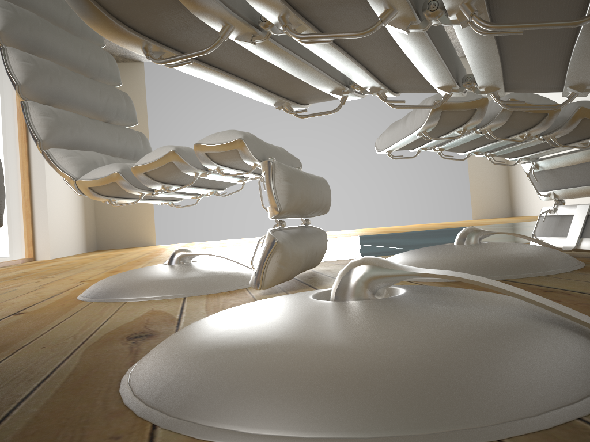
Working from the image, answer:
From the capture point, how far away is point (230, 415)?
39 centimetres

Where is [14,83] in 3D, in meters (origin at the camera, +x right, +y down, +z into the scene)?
(-0.71, -0.31, 1.30)

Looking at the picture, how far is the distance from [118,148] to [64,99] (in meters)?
0.21

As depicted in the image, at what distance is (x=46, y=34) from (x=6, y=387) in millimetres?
1191

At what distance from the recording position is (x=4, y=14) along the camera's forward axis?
1.33 meters

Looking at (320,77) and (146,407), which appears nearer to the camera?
(146,407)

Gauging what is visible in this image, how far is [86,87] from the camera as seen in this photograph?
154 centimetres

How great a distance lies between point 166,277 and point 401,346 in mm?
956

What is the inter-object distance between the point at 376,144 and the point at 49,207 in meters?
3.86

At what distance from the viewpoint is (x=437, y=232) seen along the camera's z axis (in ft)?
13.1

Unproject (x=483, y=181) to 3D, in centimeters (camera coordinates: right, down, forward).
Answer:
(282, -36, 764)

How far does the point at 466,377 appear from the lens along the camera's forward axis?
1.27 ft

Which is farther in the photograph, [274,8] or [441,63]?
[441,63]

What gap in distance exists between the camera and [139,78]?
267 inches

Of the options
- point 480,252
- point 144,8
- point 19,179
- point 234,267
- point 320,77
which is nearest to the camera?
point 144,8

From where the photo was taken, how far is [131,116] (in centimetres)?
178

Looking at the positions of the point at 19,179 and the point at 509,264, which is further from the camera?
the point at 19,179

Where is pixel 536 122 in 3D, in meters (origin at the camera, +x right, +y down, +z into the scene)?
(0.55, -0.19, 1.17)

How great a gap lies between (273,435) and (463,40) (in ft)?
1.26

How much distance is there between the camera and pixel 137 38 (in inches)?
19.8

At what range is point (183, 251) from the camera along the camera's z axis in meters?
1.45

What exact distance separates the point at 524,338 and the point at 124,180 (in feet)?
3.31

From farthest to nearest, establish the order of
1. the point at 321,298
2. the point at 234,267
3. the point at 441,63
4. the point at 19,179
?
the point at 19,179, the point at 234,267, the point at 321,298, the point at 441,63
